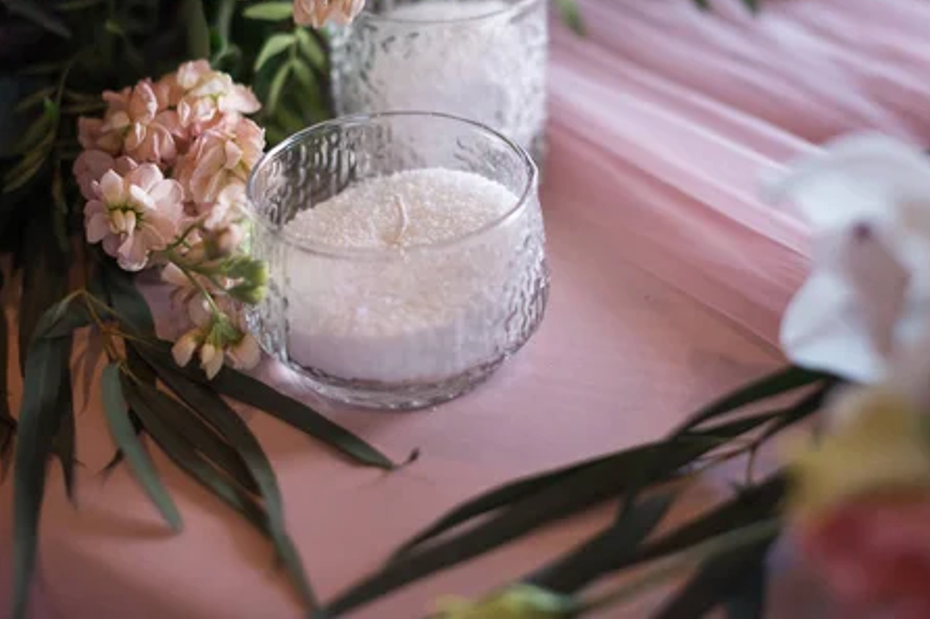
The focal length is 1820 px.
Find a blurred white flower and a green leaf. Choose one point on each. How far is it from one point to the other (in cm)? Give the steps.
Blurred white flower: pixel (891, 261), depth: about 46.2 cm
Green leaf: pixel (522, 515), depth: about 52.1 cm
Gap in the image plane: about 11.9 cm
Depth gap = 52.1 - 46.2 = 5.9 cm
Straight-line distance = sqrt(gap in the image plane^2 + depth gap^2) = sqrt(11.9^2 + 5.9^2) = 13.3 cm
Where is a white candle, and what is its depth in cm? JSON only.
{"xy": [403, 278], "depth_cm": 55.3}
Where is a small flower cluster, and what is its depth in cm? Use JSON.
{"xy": [178, 199], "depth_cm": 59.2}
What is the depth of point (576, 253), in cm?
65.3
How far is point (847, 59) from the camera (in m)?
0.745
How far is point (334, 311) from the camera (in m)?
0.558
